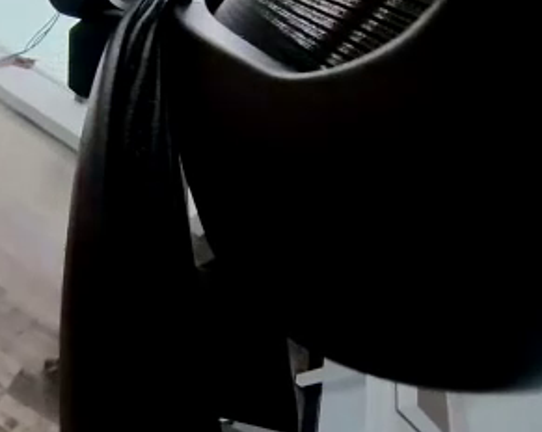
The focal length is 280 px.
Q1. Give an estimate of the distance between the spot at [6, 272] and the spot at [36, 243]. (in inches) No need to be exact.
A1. 7 in

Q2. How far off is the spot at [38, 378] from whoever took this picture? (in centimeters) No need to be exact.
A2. 57 cm

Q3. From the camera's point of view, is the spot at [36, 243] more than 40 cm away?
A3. Yes

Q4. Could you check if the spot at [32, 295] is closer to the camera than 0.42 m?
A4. No

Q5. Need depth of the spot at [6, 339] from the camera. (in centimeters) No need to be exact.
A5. 56 cm

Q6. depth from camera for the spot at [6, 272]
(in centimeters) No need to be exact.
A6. 68 cm

